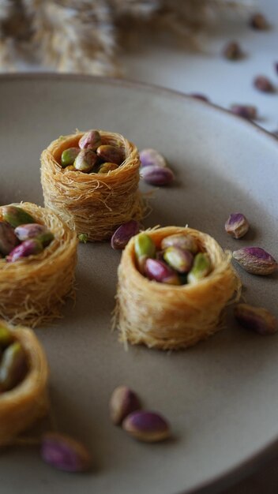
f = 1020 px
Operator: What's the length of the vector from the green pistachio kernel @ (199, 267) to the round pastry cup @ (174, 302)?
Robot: 1.7cm
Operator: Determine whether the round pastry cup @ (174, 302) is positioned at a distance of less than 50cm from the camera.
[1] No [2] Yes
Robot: 2
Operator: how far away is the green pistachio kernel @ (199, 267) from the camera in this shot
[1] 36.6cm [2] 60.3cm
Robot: 1
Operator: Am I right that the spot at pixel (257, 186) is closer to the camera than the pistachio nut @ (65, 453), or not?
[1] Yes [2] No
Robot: 2
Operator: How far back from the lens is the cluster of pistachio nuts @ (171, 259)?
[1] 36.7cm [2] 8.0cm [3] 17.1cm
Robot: 1
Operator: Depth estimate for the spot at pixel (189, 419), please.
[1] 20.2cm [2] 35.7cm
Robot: 2
